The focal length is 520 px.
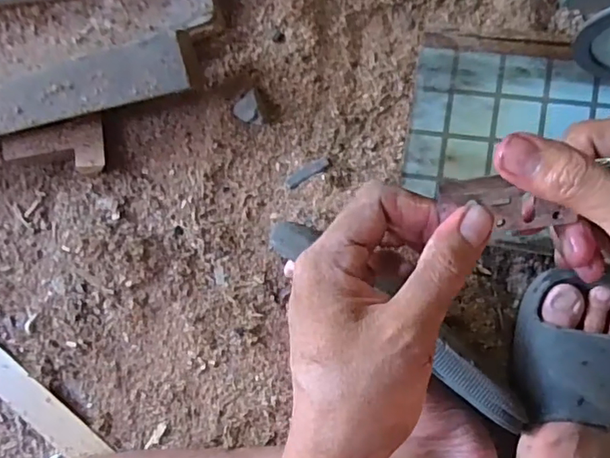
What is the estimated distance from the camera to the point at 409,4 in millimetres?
516

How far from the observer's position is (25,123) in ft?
1.794

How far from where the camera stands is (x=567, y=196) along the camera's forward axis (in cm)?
21.2

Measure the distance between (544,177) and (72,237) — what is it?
1.675 feet

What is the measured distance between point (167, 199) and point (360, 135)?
0.215 metres

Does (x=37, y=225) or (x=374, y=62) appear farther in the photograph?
(x=37, y=225)

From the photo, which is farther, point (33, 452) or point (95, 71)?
point (33, 452)

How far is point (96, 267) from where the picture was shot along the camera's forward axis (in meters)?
0.573

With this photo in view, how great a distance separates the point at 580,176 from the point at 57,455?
22.89 inches

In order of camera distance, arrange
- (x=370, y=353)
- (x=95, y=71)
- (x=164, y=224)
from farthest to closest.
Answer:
(x=164, y=224)
(x=95, y=71)
(x=370, y=353)

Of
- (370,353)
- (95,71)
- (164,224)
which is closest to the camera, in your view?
(370,353)

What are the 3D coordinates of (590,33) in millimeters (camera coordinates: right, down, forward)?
(210, -144, 379)

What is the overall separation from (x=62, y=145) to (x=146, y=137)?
8.7cm

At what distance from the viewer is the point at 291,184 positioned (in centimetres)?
53.9

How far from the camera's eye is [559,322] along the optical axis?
1.424 ft

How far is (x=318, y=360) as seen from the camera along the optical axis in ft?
0.731

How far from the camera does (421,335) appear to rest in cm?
21.4

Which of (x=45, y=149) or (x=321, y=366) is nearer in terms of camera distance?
(x=321, y=366)

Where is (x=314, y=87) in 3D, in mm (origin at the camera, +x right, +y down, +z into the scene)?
(10, -140, 531)

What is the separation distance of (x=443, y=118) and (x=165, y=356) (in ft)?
1.216

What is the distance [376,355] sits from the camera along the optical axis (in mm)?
213

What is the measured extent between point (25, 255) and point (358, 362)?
0.510m

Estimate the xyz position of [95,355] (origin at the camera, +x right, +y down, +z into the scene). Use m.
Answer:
(-0.224, 0.136, 0.573)
